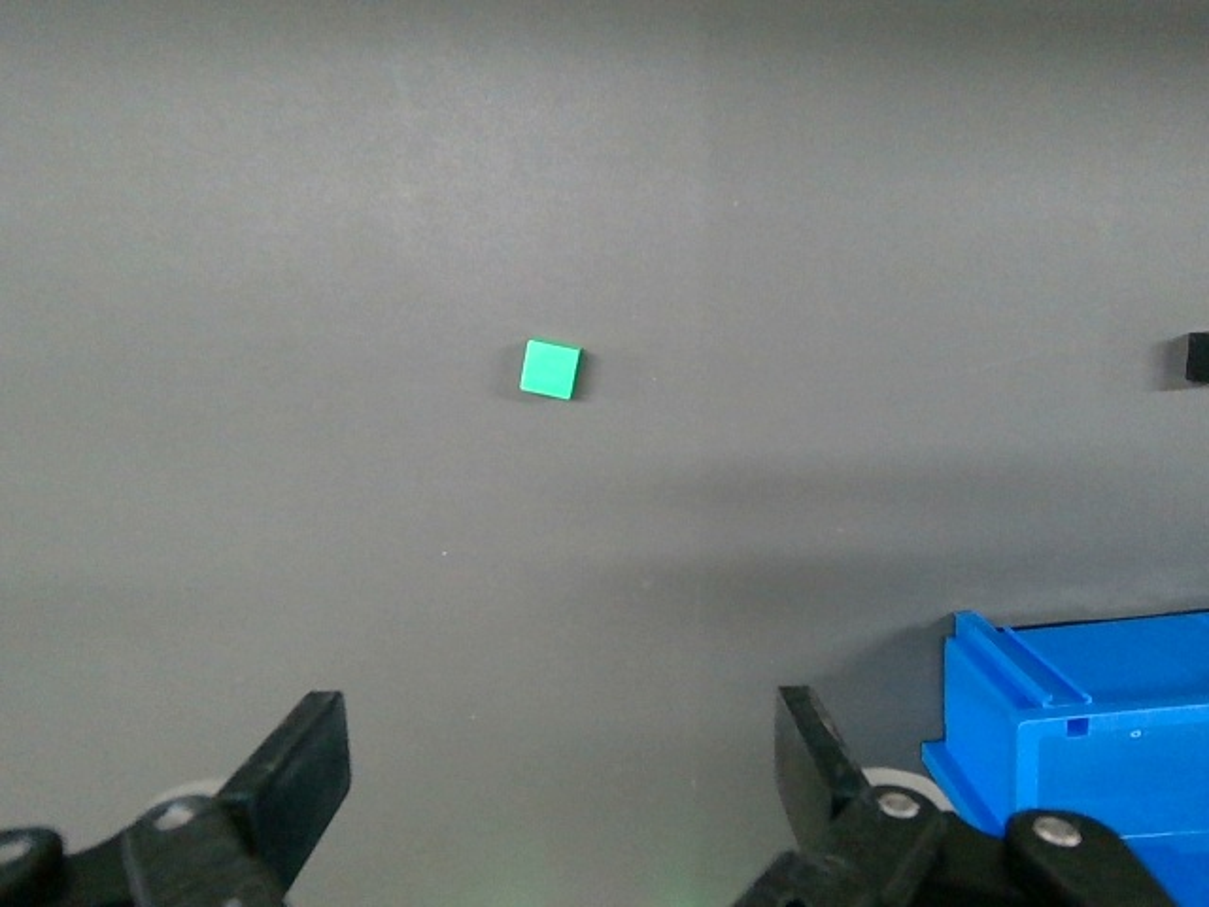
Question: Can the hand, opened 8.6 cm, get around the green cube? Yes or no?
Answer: yes

